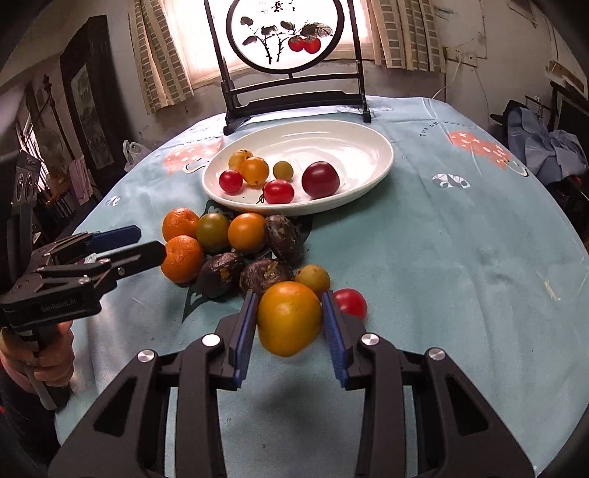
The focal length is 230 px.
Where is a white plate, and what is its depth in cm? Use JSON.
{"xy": [360, 155], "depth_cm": 29.6}
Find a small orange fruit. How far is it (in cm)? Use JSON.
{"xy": [184, 257], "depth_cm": 18.2}
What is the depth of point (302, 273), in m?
0.157
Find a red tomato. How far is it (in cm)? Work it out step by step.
Pixel: (279, 191)
Edge pixels: (263, 191), (294, 191)
Size in the image = 294 - 263 = 31 px
Physical size ≈ 3.2 cm
Depth = focal length × physical size / size in the image = 230 × 3.2 / 31 = 23.7 cm
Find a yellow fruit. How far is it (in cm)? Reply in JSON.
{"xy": [289, 309], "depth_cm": 11.5}
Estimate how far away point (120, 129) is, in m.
1.132
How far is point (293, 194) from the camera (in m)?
0.234
